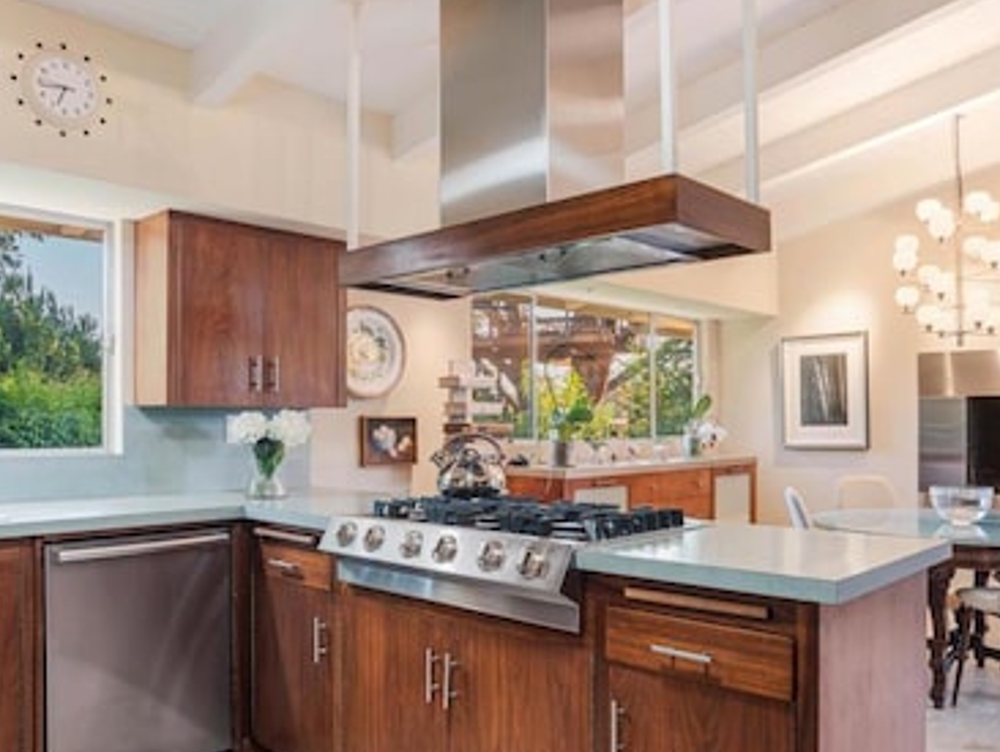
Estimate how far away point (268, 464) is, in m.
3.43
